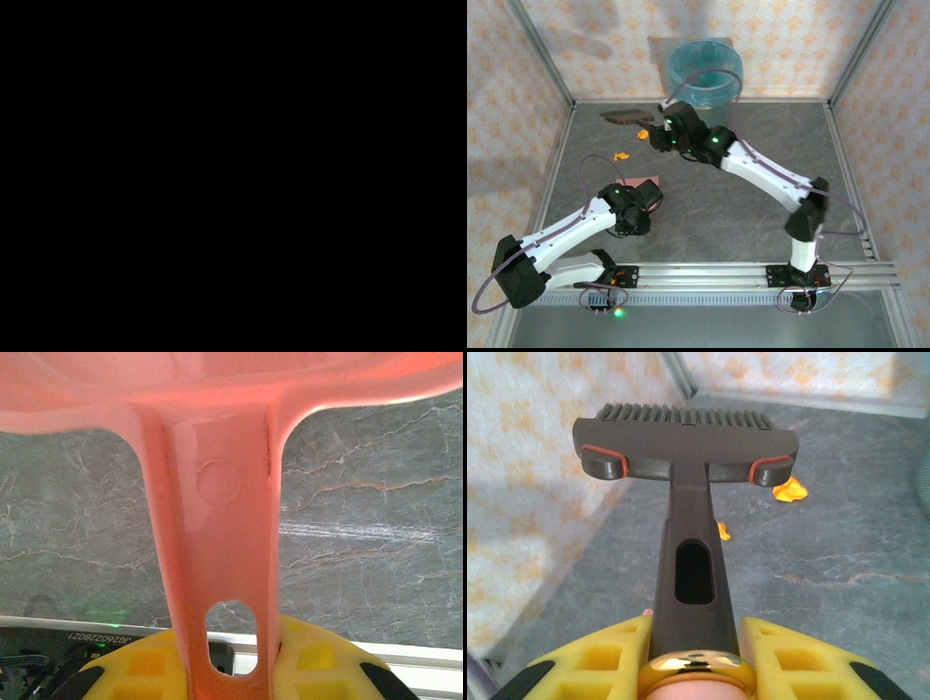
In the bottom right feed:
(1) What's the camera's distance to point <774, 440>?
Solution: 18.4 cm
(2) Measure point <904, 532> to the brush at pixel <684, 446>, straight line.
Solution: 33.8 cm
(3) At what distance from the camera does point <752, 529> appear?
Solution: 44.2 cm
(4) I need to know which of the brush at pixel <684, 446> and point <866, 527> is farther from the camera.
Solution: point <866, 527>
